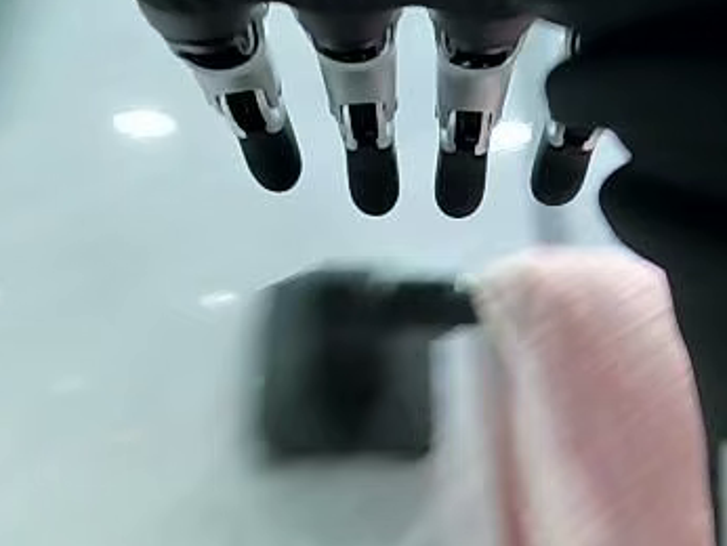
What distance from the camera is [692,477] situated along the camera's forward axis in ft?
0.642

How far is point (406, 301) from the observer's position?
209mm

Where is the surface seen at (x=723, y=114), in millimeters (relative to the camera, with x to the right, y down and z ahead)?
(27, -12, 48)

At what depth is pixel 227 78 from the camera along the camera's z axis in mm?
133

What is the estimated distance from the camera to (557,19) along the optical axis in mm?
62

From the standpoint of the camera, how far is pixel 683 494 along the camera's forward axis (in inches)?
7.64

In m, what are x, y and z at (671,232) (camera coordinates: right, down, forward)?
(0.027, -0.004, 0.056)

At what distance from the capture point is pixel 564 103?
0.065m

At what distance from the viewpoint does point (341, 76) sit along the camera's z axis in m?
0.140

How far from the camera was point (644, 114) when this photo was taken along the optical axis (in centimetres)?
5.4

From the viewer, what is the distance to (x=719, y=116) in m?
0.048
